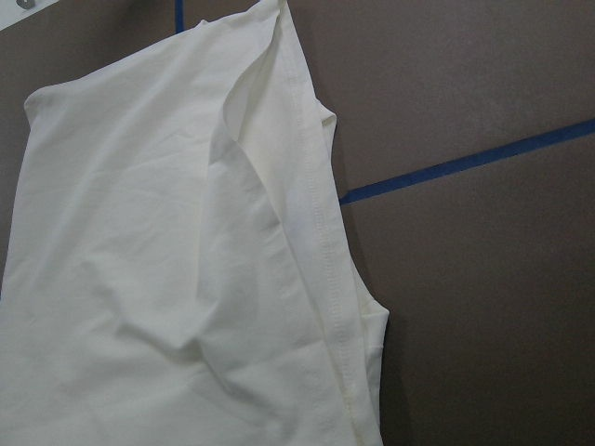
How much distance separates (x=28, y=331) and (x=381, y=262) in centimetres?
31.2

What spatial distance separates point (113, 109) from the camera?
45.5 cm

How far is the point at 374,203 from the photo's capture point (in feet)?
1.042

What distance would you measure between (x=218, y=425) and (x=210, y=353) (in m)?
0.048

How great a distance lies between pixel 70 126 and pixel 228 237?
26.1 centimetres

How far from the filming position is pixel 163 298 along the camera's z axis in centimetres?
34.1

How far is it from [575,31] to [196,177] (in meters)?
0.316

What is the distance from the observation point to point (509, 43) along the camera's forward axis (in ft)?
1.066

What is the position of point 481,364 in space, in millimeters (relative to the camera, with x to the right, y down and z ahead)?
(109, 86, 258)

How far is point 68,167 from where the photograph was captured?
0.449 meters

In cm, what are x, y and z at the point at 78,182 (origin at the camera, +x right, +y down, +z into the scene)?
(-22.3, -4.0, 43.6)

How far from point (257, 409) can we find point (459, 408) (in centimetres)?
12.9

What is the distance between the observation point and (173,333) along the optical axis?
32.2 cm

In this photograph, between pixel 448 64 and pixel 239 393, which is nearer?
pixel 239 393

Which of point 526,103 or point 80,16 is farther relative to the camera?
point 80,16

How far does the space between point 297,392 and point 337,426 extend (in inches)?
1.28

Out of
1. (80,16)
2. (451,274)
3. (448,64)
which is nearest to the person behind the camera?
(451,274)

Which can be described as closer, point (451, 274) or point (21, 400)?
point (451, 274)

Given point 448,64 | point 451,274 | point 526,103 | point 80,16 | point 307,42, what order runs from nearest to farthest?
point 451,274, point 526,103, point 448,64, point 307,42, point 80,16

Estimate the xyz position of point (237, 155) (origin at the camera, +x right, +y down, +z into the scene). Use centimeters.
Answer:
(-5.3, -5.7, 37.1)

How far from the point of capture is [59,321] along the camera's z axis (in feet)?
1.211

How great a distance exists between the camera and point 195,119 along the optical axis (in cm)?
41.0

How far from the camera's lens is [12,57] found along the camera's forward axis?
563 mm
